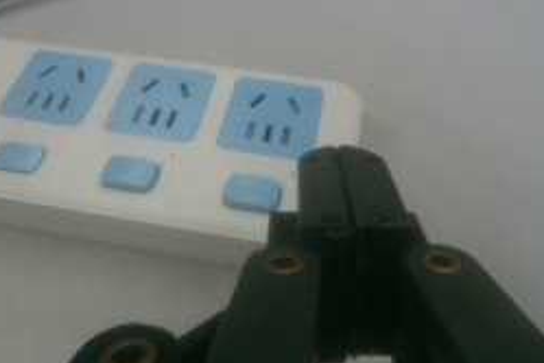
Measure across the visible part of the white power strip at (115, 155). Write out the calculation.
Physical size ≈ 7.2 cm
Opposite edges: (104, 239), (129, 57)
Size in pixels = √((129 - 104)² + (239 - 57)²) = 184 px
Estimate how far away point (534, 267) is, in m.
0.175
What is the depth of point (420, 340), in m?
0.066
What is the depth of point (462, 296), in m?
0.064
